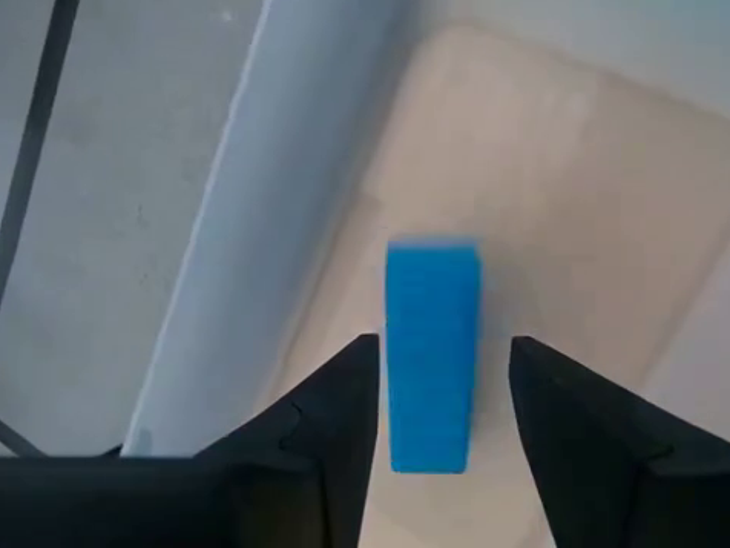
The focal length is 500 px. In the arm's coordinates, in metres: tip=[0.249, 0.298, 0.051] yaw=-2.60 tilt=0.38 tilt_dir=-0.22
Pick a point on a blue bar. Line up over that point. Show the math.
Blue bar: at (431, 356)
Where the gripper would land: (468, 340)
Error right in the image ≈ -0.009 m
Error up in the image ≈ -0.005 m
Image right, in the arm's axes = (cos(yaw), sin(yaw)) = (cos(-2.60), sin(-2.60)) = (-0.857, -0.516)
Image up, in the arm's axes = (-sin(yaw), cos(yaw)) = (0.516, -0.857)
Move = error right * image right + error up * image up = -0.009 * (-0.857, -0.516) + (-0.005) * (0.516, -0.857) = (0.005, 0.009) m
New position = tip + move = (0.249, 0.298) + (0.005, 0.009) = (0.254, 0.307) m
Distance to move = sqrt(0.005^2 + 0.009^2) = 0.010 m
Lined up already (within 0.02 m)? 0.010 < 0.02, so yes
